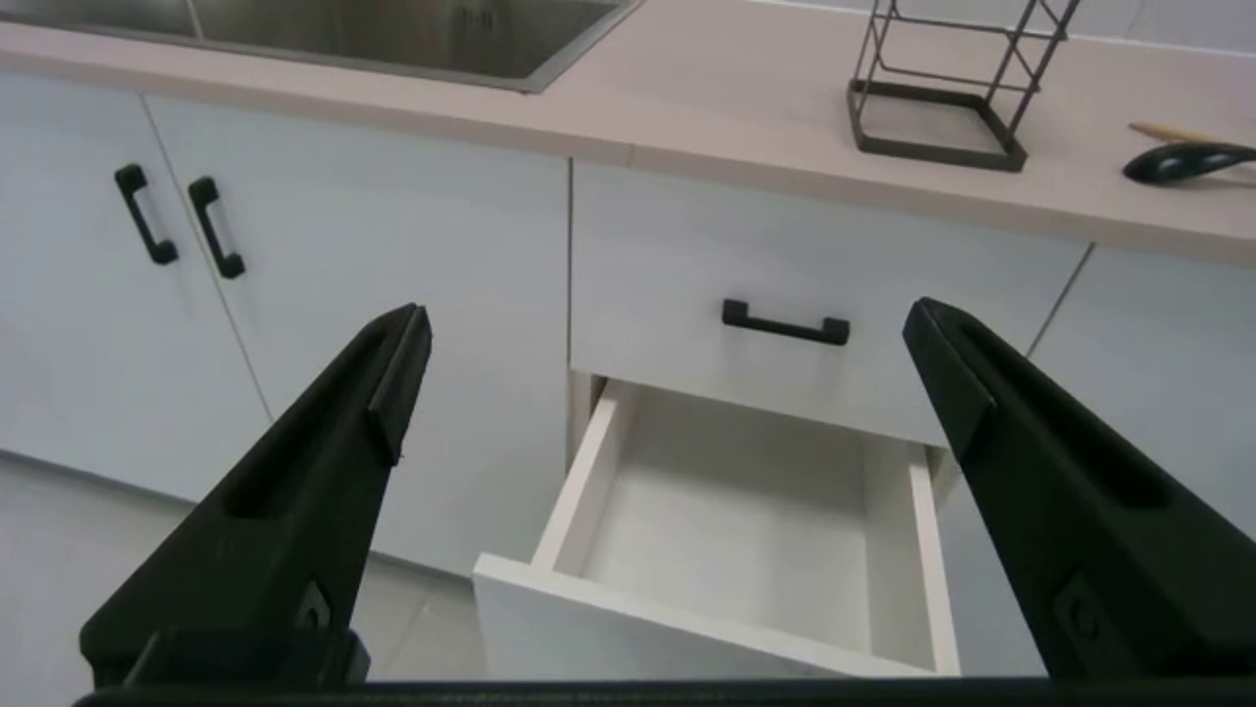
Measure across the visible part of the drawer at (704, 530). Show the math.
Actual size ~ 33.4 cm
Edges: (546, 530), (935, 530)
Apparent size = 935 - 546 = 389 px
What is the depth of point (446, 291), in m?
0.594
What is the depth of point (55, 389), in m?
0.860
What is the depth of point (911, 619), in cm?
53.2
